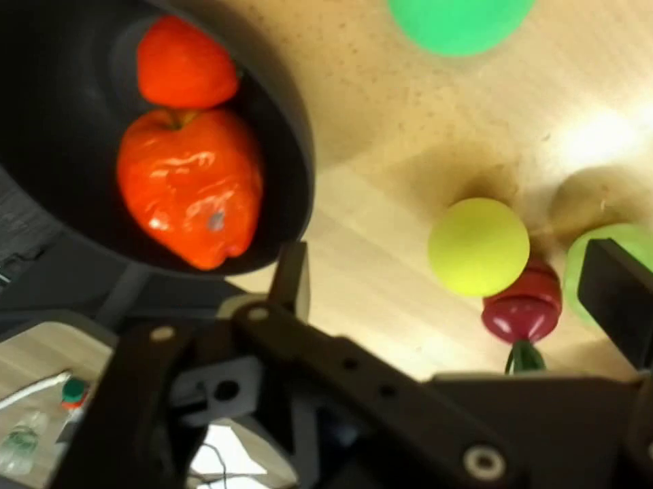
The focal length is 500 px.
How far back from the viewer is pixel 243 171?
0.868ft

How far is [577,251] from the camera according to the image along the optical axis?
283 millimetres

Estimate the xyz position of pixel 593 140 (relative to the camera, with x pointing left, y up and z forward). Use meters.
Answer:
(-0.143, 0.056, 0.257)

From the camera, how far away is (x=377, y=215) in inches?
12.98

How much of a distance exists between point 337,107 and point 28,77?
0.508 feet

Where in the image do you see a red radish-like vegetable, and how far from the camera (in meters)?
(522, 306), 0.298 meters

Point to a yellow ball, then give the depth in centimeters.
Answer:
(479,246), 25.4 centimeters

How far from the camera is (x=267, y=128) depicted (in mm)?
286

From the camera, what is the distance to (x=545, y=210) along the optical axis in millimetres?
297

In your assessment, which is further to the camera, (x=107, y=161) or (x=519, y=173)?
(x=107, y=161)

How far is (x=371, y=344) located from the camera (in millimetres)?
442

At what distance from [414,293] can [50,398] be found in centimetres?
104.4

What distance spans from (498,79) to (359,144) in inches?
3.36

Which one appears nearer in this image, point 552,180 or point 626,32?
point 626,32

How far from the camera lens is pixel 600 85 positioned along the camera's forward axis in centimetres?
23.6

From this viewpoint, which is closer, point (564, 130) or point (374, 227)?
point (564, 130)

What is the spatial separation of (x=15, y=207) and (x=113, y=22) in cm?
181.4

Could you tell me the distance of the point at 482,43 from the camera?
186 millimetres

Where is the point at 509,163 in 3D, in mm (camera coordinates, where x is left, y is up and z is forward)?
(-105, 47, 279)
